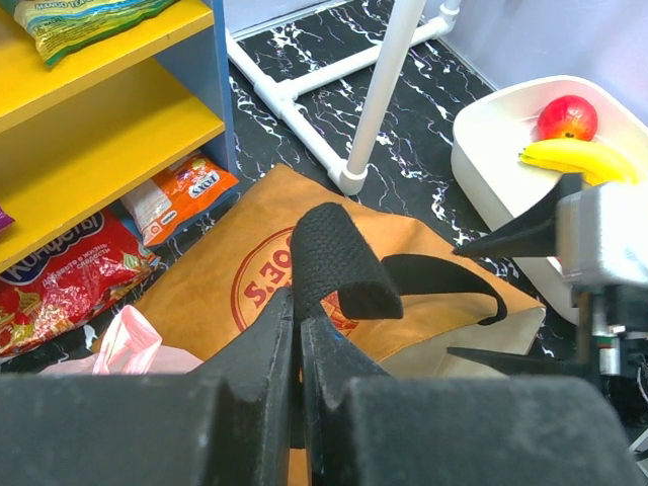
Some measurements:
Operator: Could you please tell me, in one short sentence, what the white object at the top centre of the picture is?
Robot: It is a frame made of white pipes.
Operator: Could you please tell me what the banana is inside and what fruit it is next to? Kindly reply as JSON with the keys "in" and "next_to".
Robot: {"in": "white bin", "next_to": "red round fruit"}
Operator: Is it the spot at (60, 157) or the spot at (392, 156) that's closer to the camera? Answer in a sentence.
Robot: For the spot at (60, 157) versus the spot at (392, 156), closer to the camera is the spot at (60, 157).
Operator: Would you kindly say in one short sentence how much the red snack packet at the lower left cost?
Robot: I'm sorry, but I can't tell its price from the photo.
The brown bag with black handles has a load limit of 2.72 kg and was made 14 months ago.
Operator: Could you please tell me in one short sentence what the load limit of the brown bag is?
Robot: The brown bag's load limit is 2.72 kg.
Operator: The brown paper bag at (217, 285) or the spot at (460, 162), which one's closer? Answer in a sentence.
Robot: Of the spot at (460, 162) and the brown paper bag at (217, 285), the one in front from the camera's view is the brown paper bag at (217, 285).
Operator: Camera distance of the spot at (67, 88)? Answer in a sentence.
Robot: The picture puts the spot at (67, 88) at a depth of 0.31 meters.
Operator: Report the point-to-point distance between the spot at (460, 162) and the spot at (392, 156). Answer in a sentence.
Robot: The segment joining the spot at (460, 162) and the spot at (392, 156) has a length of 0.10 meters.
